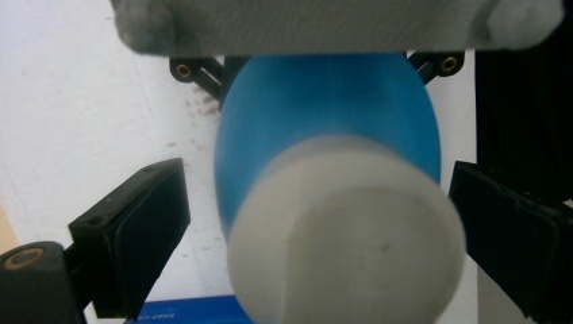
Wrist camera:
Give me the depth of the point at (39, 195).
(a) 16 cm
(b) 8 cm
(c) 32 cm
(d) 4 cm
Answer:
(c) 32 cm
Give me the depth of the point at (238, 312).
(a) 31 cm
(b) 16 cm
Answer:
(a) 31 cm
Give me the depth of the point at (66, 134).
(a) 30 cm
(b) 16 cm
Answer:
(a) 30 cm
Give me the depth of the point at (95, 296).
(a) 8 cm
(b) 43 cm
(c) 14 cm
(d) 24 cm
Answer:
(a) 8 cm
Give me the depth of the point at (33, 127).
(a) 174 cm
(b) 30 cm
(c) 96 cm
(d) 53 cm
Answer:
(b) 30 cm
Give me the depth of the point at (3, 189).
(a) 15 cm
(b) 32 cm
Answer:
(b) 32 cm
